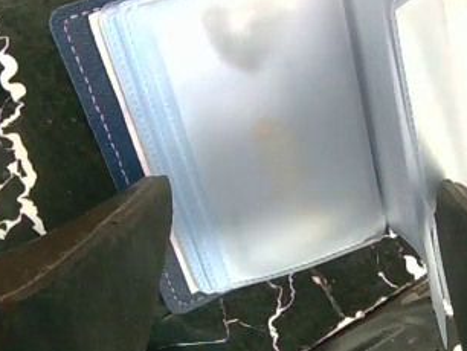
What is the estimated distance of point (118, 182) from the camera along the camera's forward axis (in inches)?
7.29

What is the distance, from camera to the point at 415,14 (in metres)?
0.124

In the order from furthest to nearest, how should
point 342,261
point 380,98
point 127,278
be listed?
point 342,261
point 380,98
point 127,278

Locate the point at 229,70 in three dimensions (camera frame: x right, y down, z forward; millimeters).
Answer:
(-1, -29, 166)

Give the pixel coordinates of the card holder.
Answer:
(292, 119)

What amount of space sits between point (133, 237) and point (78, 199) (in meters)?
0.070

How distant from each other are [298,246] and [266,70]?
6.2 cm

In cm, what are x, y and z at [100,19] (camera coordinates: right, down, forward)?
(-3.5, -4.1, 15.9)

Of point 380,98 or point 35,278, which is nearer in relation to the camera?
point 35,278

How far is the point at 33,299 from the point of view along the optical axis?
0.081 metres

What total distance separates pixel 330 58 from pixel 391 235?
0.260ft

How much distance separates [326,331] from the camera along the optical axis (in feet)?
0.757

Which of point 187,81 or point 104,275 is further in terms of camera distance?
point 187,81

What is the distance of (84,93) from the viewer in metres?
0.169

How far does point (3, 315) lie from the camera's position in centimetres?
7.4

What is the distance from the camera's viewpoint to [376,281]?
225mm

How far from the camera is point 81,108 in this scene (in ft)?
0.575

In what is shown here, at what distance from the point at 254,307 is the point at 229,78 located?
0.296ft
